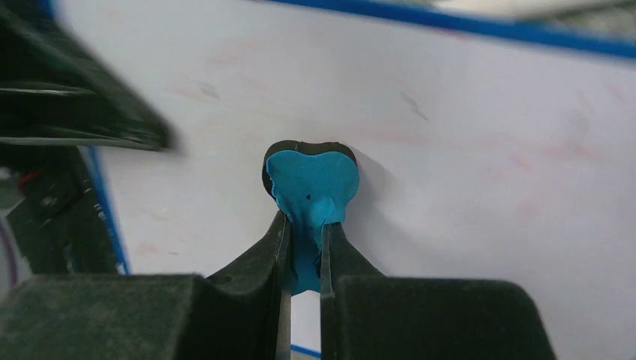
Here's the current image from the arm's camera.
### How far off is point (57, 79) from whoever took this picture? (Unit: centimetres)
Around 13.9 centimetres

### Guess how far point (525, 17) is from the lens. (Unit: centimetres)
Around 30.1 centimetres

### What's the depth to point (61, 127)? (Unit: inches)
Around 5.9 inches

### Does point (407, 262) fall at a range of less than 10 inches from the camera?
Yep

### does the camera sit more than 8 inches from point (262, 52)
Nope

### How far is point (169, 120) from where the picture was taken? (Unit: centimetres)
Around 14.7 centimetres

